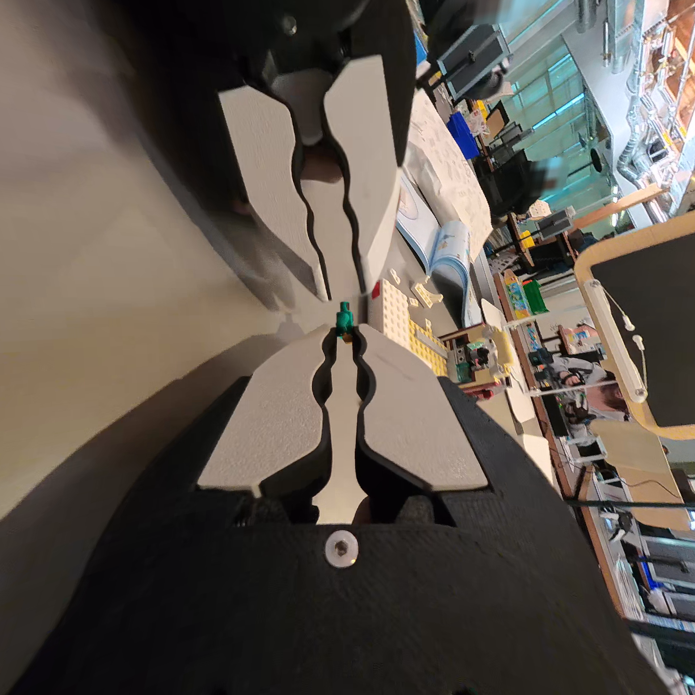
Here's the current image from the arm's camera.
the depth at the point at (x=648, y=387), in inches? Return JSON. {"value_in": 18}
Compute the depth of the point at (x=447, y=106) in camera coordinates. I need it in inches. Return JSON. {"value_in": 89}
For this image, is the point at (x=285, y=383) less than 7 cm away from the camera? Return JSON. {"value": false}
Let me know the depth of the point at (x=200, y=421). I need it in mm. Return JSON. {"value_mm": 79}
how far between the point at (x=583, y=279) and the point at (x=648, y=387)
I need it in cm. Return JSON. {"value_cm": 20}
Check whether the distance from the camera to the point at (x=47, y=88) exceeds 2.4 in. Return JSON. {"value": true}
